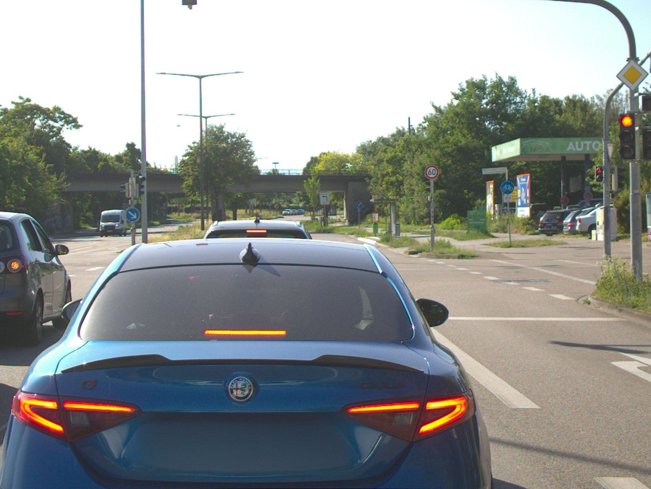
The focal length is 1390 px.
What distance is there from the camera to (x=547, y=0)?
24683 millimetres

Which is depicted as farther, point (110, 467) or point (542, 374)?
point (542, 374)

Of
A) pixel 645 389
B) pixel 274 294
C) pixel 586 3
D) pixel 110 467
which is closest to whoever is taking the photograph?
pixel 110 467

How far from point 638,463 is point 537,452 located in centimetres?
70

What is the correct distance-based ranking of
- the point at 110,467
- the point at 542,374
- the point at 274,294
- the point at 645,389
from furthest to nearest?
1. the point at 542,374
2. the point at 645,389
3. the point at 274,294
4. the point at 110,467

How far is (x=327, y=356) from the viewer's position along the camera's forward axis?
4.87 m

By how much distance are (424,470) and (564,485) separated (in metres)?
3.65

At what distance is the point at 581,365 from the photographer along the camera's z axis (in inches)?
585

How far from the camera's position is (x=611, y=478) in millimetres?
8344

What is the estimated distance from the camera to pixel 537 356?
15731mm

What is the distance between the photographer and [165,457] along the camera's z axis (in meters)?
4.40

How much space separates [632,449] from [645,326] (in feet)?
35.7

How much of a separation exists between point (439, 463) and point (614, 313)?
18.3 m

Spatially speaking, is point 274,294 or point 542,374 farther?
point 542,374

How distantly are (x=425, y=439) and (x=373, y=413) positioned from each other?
197 mm

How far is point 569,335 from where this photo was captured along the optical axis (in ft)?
61.4

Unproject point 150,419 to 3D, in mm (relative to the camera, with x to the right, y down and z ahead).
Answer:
(-570, 568, 4545)

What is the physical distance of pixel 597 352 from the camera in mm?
16291

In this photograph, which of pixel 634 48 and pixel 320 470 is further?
pixel 634 48

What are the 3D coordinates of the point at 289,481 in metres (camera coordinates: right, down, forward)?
(-0.12, 0.77, 4.59)

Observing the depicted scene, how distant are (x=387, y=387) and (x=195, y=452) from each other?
68cm

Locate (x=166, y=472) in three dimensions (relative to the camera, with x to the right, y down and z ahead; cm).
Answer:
(-51, 72, 444)

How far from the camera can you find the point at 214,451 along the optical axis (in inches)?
180
